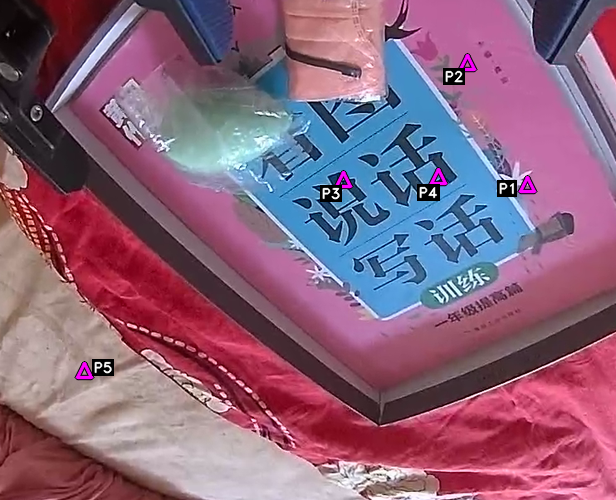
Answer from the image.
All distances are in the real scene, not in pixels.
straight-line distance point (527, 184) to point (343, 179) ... 9.6 centimeters.
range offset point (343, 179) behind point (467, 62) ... 4.9 centimeters.
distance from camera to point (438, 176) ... 25.0 centimeters.
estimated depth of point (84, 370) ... 43.3 centimeters.
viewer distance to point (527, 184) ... 24.5 centimeters.
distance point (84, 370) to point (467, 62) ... 40.9 centimeters.
